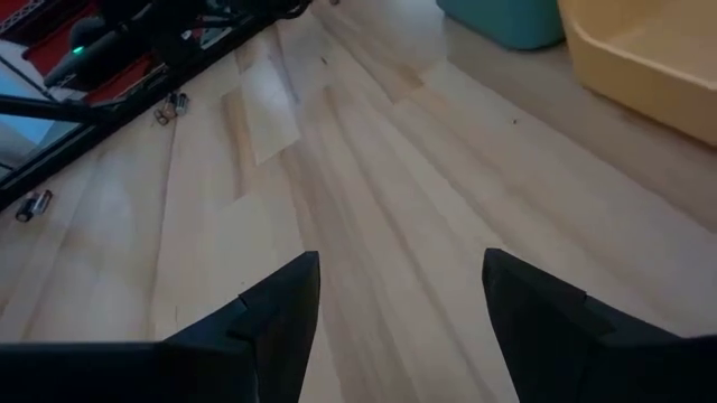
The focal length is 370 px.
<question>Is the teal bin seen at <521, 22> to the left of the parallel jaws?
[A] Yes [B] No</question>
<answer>B</answer>
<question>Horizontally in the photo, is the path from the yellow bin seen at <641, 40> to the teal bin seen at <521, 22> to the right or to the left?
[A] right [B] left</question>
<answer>B</answer>
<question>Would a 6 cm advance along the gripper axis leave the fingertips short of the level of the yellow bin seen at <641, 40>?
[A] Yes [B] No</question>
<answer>A</answer>
